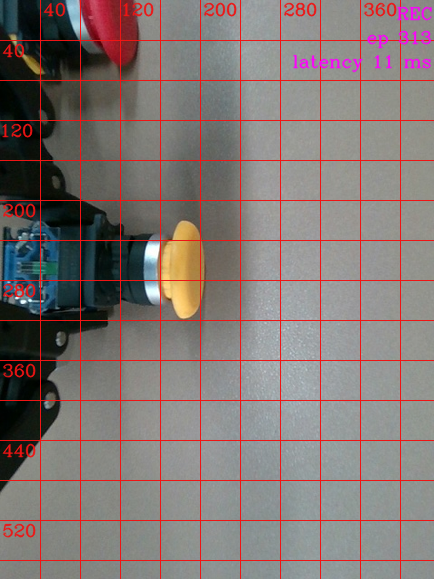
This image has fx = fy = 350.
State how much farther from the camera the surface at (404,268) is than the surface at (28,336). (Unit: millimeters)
57 millimetres

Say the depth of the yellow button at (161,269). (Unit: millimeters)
137 millimetres

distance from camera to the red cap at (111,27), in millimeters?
141 millimetres

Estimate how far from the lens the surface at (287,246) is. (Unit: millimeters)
156 millimetres

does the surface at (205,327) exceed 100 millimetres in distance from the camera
yes

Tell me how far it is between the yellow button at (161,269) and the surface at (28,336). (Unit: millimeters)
56 millimetres

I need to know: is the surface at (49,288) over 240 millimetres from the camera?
no

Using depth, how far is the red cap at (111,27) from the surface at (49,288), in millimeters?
109 millimetres

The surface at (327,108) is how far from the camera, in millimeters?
154 millimetres

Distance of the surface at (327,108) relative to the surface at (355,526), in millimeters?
187 millimetres

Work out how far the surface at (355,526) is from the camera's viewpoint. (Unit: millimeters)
155 millimetres

